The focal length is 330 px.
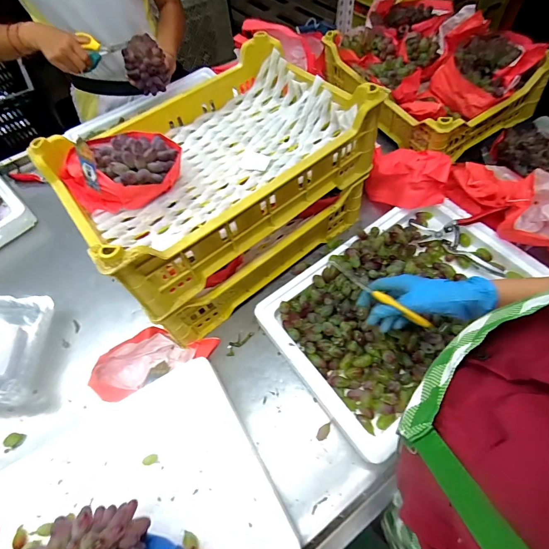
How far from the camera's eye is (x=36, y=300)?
0.613 metres

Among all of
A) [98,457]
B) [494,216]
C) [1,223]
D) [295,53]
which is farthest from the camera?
[295,53]

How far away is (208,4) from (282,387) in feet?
5.153

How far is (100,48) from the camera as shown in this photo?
0.703m

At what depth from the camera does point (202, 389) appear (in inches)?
21.42

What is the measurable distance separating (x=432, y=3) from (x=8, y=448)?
111.1 cm

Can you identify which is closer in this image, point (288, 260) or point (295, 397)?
point (295, 397)

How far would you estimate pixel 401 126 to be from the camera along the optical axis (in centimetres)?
70.9

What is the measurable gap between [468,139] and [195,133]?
1.861ft

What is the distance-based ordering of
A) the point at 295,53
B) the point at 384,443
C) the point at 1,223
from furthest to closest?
the point at 295,53 → the point at 1,223 → the point at 384,443

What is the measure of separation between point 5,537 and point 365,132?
30.73 inches

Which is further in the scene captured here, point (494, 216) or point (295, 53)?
point (295, 53)

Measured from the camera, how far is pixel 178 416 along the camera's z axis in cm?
52.6

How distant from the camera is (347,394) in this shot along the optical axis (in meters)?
0.520

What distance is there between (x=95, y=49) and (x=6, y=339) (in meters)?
0.618

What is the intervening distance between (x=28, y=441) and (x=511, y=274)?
0.868 meters

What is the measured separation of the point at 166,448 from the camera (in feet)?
1.656

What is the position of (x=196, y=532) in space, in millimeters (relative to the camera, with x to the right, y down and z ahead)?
(-104, 345, 442)

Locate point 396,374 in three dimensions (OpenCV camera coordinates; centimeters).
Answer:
(19.0, 15.6, 50.9)

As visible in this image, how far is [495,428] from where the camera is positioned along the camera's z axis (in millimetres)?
201

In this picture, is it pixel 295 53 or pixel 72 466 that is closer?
pixel 72 466

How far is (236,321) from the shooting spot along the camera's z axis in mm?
611

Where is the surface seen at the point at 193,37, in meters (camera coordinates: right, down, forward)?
(-0.360, -1.052, 1.443)
